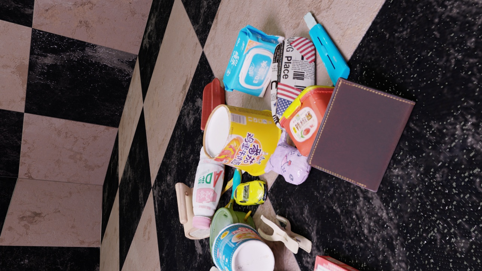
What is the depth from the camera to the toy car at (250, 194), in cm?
70.3
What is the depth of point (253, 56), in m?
0.678
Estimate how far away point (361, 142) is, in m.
0.426
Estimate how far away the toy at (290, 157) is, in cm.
58.6
